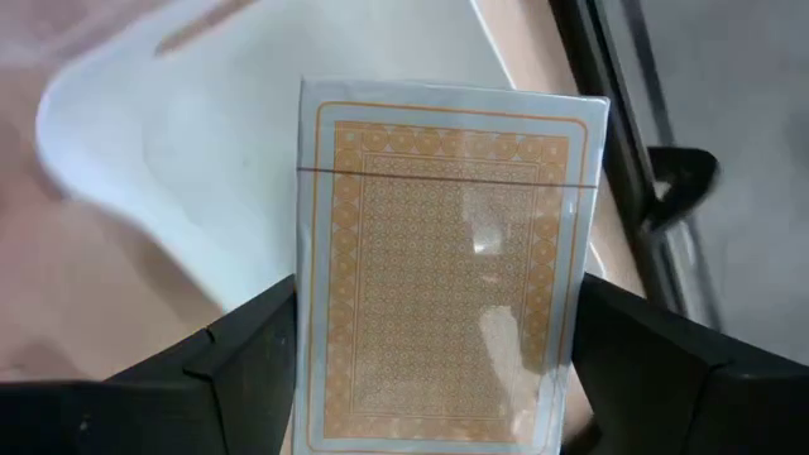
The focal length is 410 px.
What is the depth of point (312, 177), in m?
0.087
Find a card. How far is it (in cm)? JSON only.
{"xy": [448, 171], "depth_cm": 8.9}
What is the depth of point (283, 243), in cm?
21.2
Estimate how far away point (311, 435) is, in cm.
9.6
